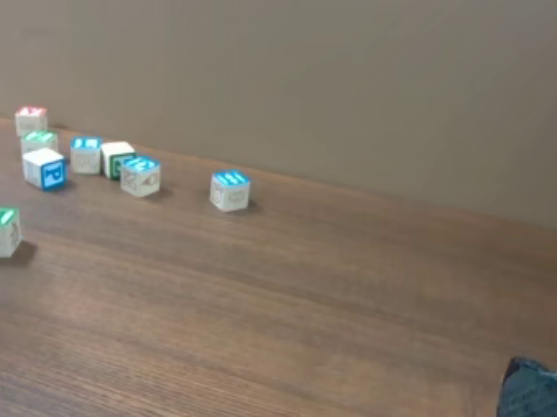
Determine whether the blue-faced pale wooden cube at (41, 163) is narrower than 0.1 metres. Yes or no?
yes

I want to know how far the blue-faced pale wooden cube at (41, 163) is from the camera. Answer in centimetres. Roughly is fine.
approx. 54 centimetres

